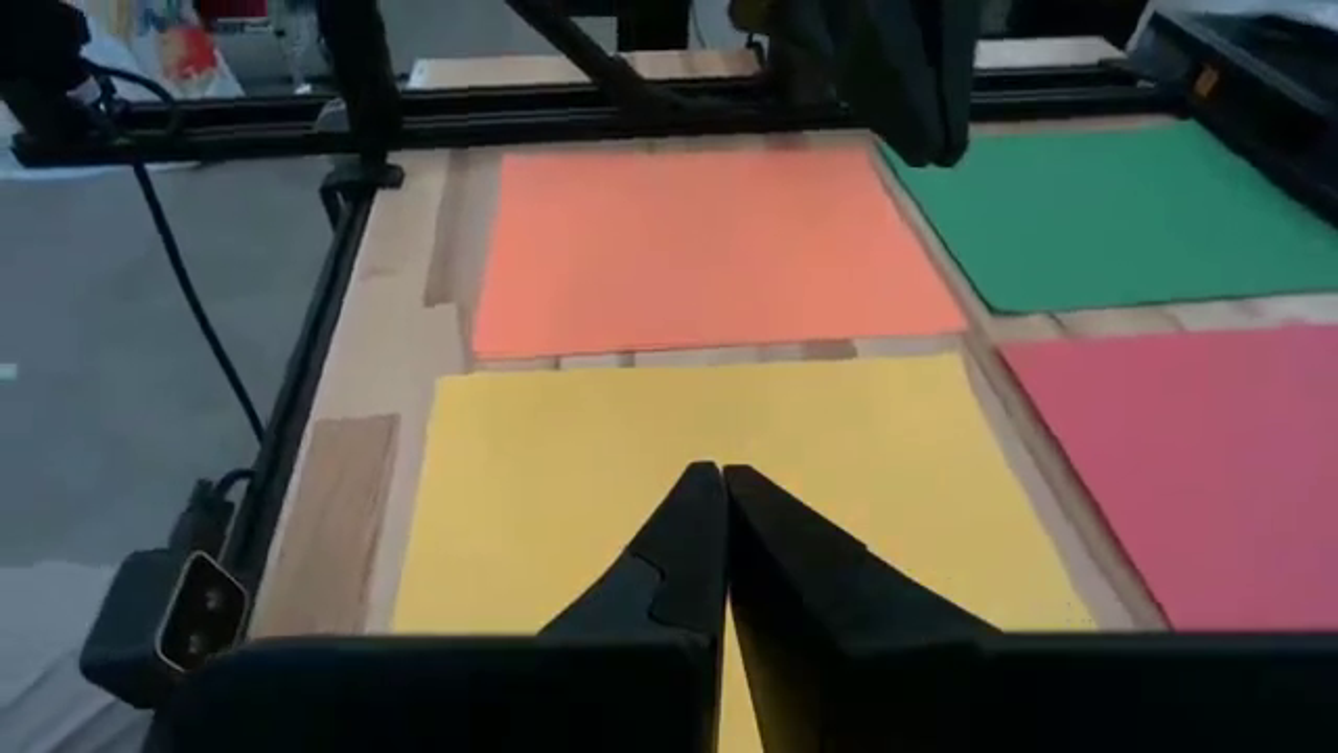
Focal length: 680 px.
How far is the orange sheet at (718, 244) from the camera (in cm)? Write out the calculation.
True size ≈ 30.4 cm
Edge pixels: (489, 258), (912, 234)
Apparent size = √((912 − 489)² + (258 − 234)²) = 424 px
Depth = focal length × true size / apparent size = 680 × 30.4 / 424 = 48.8 cm
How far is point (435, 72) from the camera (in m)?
0.656
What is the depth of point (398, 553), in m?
0.313
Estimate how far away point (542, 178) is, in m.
0.539
